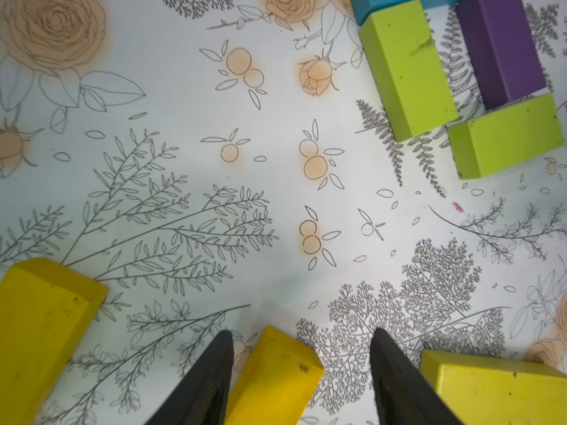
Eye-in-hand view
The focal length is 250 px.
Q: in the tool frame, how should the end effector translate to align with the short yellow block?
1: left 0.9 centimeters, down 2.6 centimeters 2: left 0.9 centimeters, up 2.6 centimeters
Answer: 1
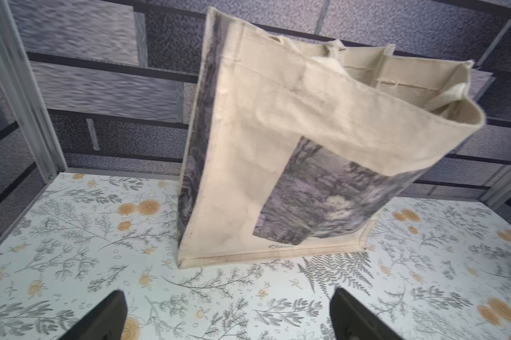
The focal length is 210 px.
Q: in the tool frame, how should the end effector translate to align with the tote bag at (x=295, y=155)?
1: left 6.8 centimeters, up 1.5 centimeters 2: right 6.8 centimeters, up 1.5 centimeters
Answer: 2
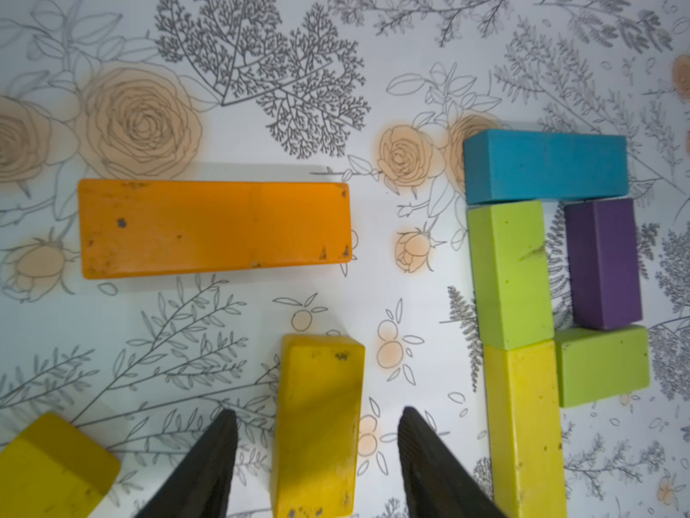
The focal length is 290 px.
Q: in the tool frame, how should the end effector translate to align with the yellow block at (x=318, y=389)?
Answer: right 0.2 centimeters, up 0.0 centimeters
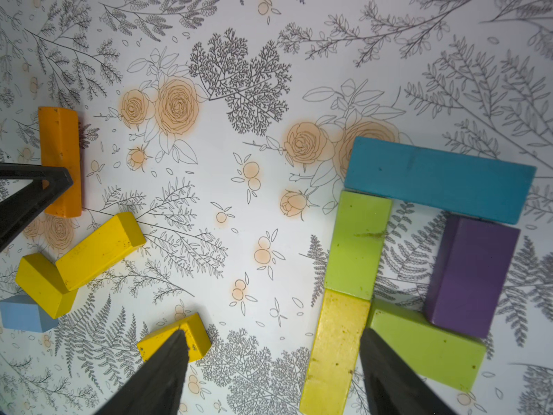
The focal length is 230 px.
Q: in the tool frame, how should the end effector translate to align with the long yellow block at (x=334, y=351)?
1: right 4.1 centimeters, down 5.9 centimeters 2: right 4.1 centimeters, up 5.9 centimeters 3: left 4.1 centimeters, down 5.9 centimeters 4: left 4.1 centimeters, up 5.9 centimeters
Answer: 1
